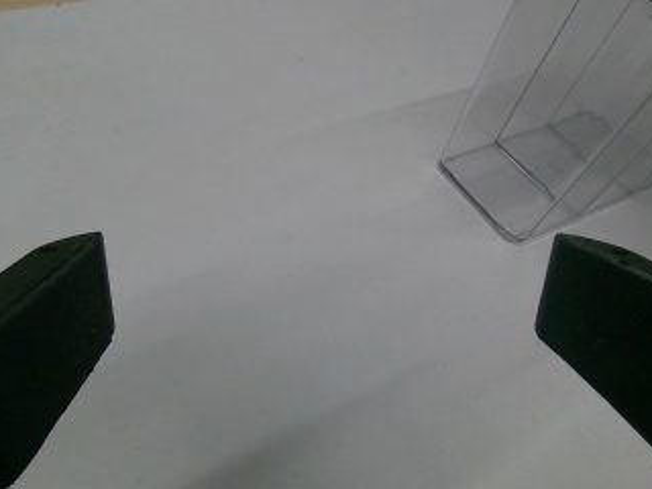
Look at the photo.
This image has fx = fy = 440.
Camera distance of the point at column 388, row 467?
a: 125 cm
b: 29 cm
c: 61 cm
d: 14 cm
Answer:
d
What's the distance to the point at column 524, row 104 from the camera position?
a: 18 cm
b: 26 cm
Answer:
a
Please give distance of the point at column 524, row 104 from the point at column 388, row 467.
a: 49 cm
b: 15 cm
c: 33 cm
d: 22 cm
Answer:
b
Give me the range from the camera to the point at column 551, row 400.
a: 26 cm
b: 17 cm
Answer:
b
